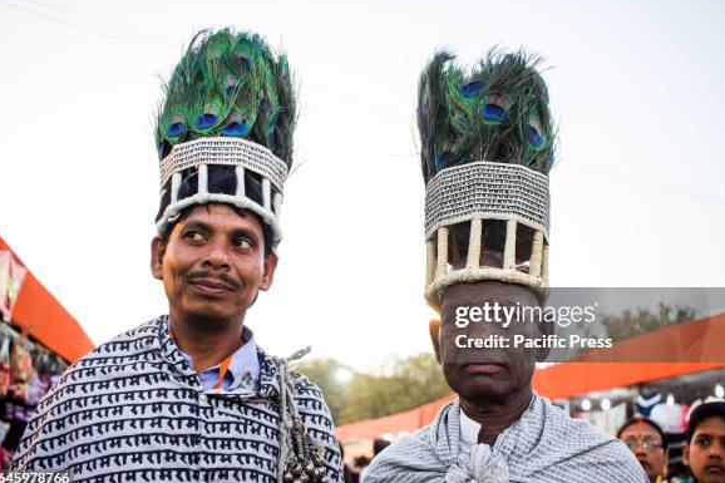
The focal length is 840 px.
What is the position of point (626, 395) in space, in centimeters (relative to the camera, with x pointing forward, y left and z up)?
(978, -310, -181)

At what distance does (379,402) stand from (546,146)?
1723 inches

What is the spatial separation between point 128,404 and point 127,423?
0.07 m

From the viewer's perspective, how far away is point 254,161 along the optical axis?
10.6ft

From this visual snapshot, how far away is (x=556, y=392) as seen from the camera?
10456 millimetres

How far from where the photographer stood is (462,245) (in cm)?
339

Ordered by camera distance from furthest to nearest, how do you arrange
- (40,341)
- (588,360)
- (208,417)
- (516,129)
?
1. (588,360)
2. (40,341)
3. (516,129)
4. (208,417)

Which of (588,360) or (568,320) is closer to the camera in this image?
(568,320)

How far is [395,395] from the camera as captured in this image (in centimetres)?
4619

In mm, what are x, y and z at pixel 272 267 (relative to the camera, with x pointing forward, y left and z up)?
(3297, 353, -104)

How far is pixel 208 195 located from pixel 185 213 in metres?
0.13

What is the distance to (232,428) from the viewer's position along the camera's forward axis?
290cm

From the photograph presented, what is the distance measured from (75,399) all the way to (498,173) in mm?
1797

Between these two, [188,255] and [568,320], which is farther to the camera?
[568,320]

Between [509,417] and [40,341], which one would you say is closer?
[509,417]

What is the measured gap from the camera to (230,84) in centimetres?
342

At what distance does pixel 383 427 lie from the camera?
15.8 meters

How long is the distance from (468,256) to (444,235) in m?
0.16

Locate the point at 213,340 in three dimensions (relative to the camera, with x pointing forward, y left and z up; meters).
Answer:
(3.10, 0.55, -0.37)

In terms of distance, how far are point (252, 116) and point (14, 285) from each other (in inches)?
144

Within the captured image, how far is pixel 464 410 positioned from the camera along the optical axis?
3283 mm

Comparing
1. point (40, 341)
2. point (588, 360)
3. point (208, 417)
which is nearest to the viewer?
point (208, 417)

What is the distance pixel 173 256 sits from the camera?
3060 mm
